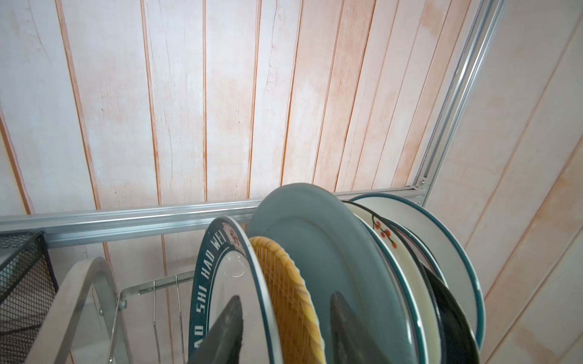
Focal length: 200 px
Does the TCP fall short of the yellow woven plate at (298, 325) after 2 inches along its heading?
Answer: no
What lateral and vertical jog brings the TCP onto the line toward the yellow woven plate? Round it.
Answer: Shift 0 inches right and 2 inches down.
